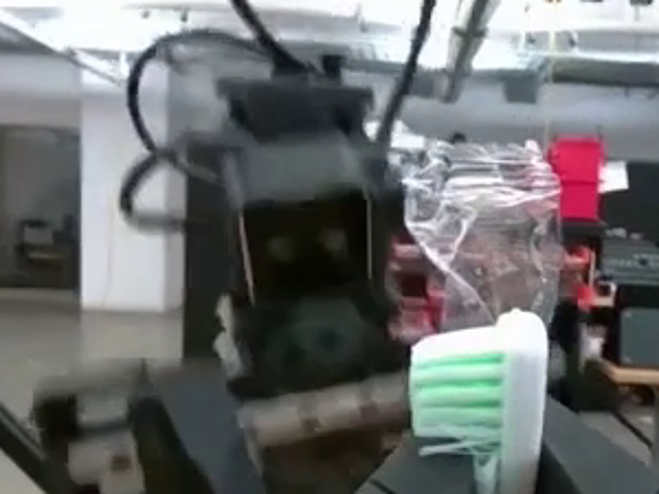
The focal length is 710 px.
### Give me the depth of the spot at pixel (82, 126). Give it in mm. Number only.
5584

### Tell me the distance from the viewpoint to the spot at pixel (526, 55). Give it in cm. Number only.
502.4

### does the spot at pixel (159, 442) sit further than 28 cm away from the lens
nope

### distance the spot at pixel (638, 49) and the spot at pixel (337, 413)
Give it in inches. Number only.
205.6

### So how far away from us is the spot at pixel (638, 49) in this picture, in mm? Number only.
4781

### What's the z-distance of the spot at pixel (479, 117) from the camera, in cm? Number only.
515.6

